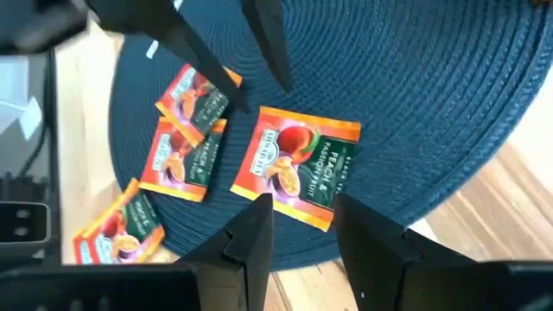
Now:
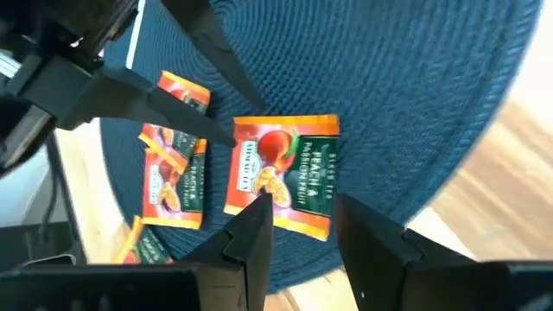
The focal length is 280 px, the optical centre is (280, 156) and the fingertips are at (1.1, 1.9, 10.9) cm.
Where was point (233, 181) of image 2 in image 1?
[246, 164]
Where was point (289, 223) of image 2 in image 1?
[295, 211]
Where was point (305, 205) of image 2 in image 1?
[313, 198]
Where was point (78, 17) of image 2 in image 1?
out of view
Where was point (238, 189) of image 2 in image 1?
[249, 172]
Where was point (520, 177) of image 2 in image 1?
[506, 207]
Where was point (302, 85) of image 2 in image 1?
[332, 92]
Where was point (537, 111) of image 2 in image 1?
[529, 156]
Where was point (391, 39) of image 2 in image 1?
[420, 73]
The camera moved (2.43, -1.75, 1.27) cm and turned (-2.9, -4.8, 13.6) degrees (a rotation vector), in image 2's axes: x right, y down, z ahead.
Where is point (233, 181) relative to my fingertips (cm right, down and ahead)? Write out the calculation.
Match in image 1: (246, 164)
Lens distortion: small
Without the rotation = (246, 164) rotated by (2.9, 4.8, -13.6) degrees = (271, 155)
Shift in x = 271 − 233 = 38 px
Pixels from centre = 271 − 280 = -9 px
Depth = (focal length × move right − pixels from centre × move ahead) / shift = (280 × 2.43 − (-9) × 1.27) / 38 = (680.4 − (-11.43)) / 38 = 691.83 / 38 = 18.2 cm
Right of the camera = (x − centre x) × depth / focal length = (233 − 280) × 18.2 / 280 = -3.1 cm
Down from the camera = (y − centre y) × depth / focal length = (181 − 156) × 18.2 / 280 = 1.6 cm
From the fingertips = (right, down, depth) − fingertips = (-3.1, 1.6, 18.2) − (1.1, 1.9, 10.9) = (-4.2, -0.3, 7.3) cm
Between the fingers? no
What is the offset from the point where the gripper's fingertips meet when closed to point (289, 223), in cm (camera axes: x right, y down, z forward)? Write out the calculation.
Match in image 1: (295, 211)
Lens distortion: small
Without the rotation = (295, 211) rotated by (2.9, 4.8, -13.6) degrees = (329, 189)
Shift in x = 329 − 289 = 40 px
Pixels from centre = 329 − 280 = 49 px
Depth = (focal length × move right − pixels from centre × move ahead) / shift = (280 × 2.43 − 49 × 1.27) / 40 = (680.4 − 62.23) / 40 = 618.17 / 40 = 15.5 cm
Right of the camera = (x − centre x) × depth / focal length = (289 − 280) × 15.5 / 280 = 0.5 cm
Down from the camera = (y − centre y) × depth / focal length = (223 − 156) × 15.5 / 280 = 3.7 cm
From the fingertips = (right, down, depth) − fingertips = (0.5, 3.7, 15.5) − (1.1, 1.9, 10.9) = (-0.6, 1.8, 4.6) cm
Between the fingers? no
